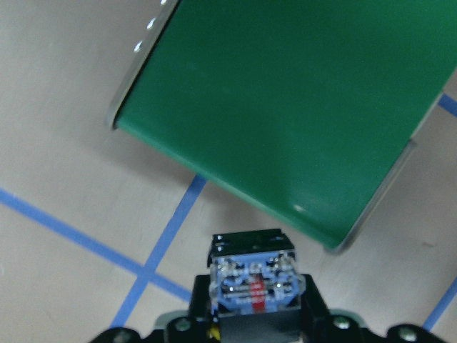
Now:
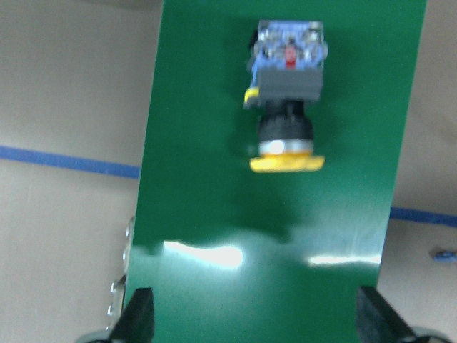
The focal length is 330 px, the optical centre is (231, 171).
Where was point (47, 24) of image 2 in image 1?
out of view
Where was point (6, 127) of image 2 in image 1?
out of view
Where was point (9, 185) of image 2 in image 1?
out of view
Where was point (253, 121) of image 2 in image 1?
out of view
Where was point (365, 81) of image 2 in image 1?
out of view
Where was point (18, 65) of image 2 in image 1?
out of view
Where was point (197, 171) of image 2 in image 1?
out of view
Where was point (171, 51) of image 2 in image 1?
out of view
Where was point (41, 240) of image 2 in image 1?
out of view
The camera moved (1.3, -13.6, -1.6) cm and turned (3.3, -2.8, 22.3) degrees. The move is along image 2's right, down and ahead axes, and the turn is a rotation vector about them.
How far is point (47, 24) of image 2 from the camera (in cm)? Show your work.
Same point in image 1: out of view, so can't triangulate
Estimated depth ≈ 25.0 cm
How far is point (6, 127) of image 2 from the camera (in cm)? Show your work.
Same point in image 1: out of view, so can't triangulate
Estimated depth ≈ 25.4 cm
